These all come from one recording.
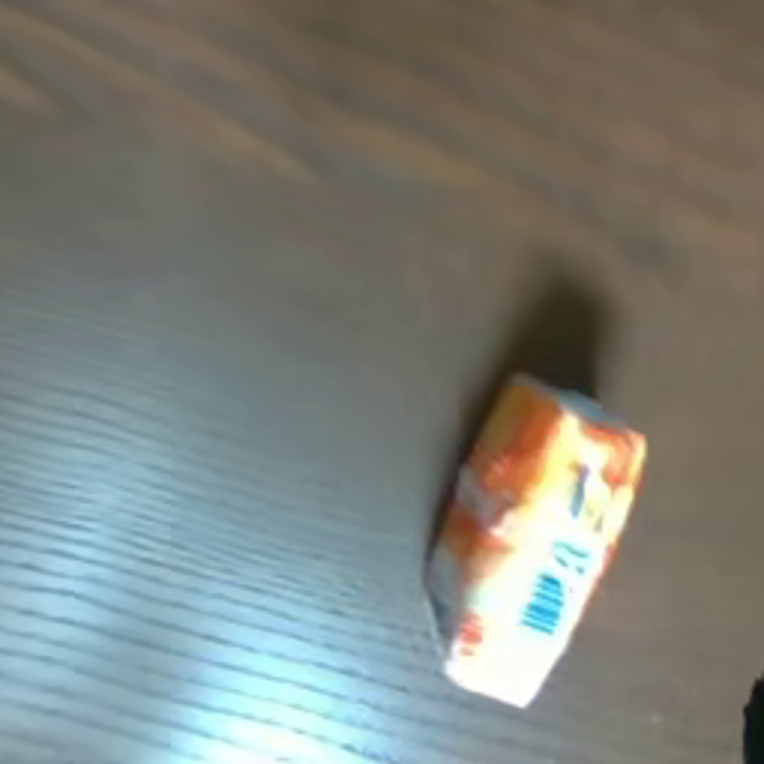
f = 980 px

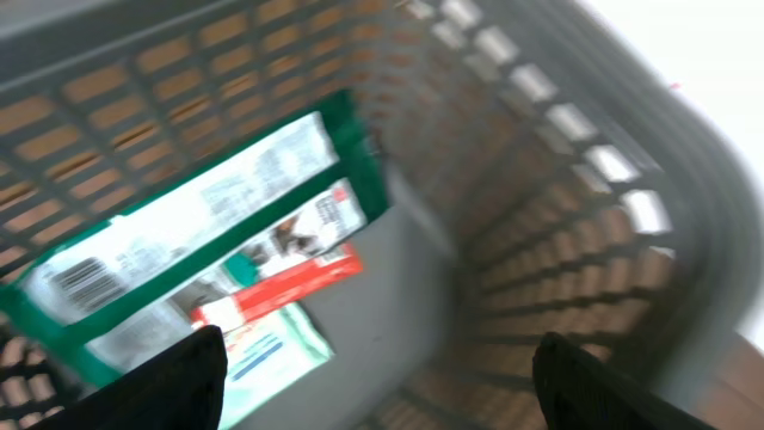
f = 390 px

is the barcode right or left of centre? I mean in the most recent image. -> left
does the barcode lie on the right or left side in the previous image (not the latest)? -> right
